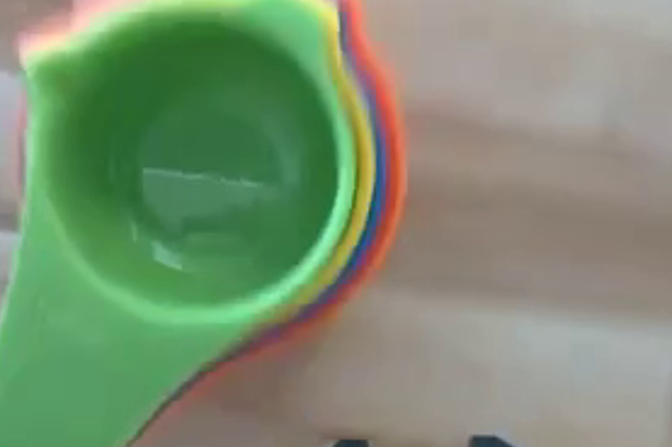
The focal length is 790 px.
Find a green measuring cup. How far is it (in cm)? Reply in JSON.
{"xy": [188, 134], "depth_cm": 18.2}
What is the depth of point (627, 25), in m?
0.229
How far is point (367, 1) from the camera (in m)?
0.223
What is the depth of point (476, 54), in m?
0.227
